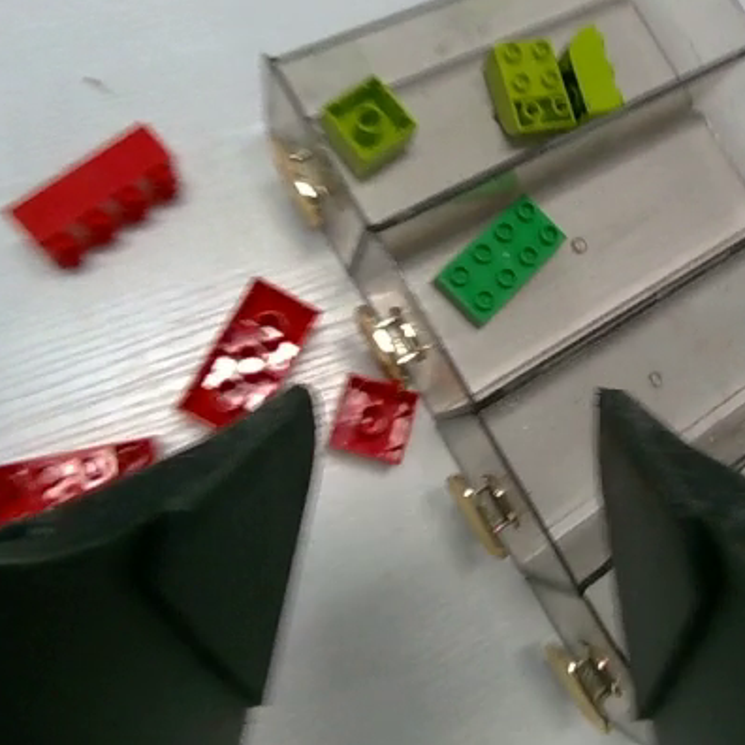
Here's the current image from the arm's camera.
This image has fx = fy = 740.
The containers at 646,14 would linger in the frame longest under a pan in which direction, left or right? Format: JSON Answer: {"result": "right"}
Where should a highlight box go to cover the green plate at 501,258, left or right? Format: JSON Answer: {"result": "right"}
If the green plate at 501,258 were pushed a little toward the left edge of the frame, would it get farther from the centre? Format: JSON Answer: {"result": "no"}
